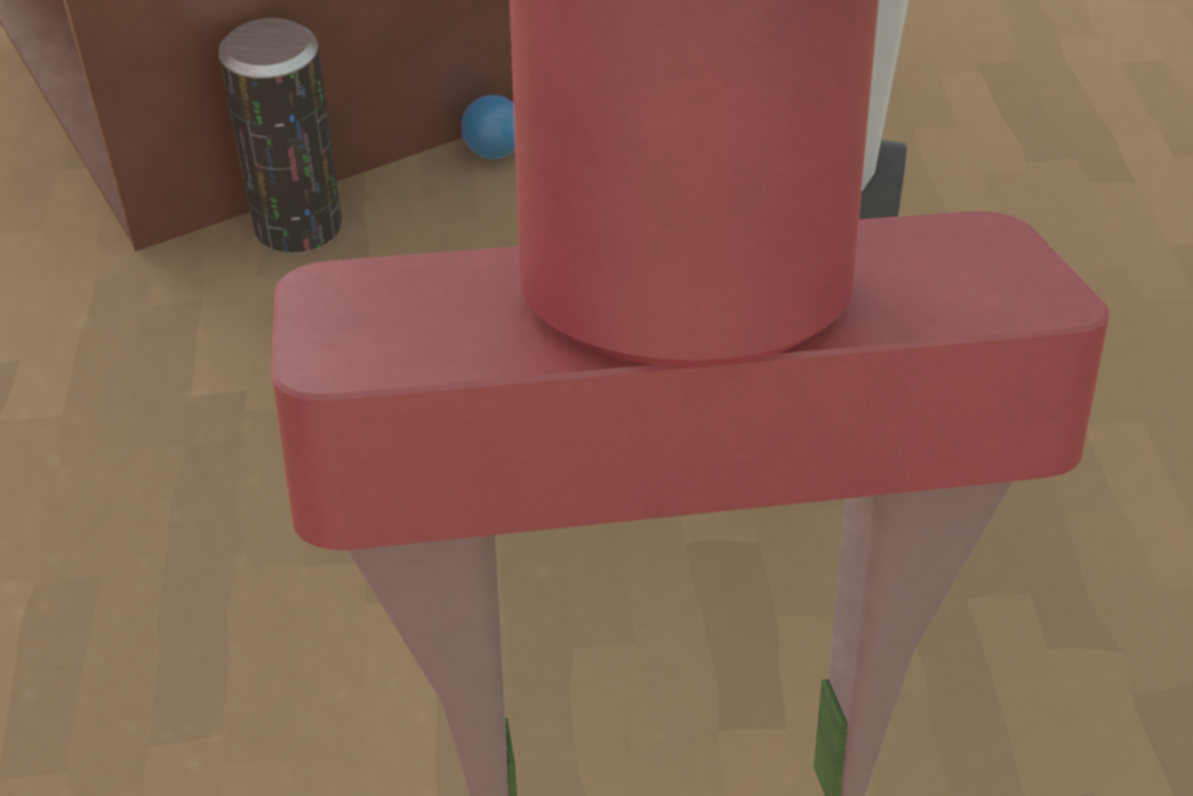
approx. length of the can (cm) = 13.8
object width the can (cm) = 5.2
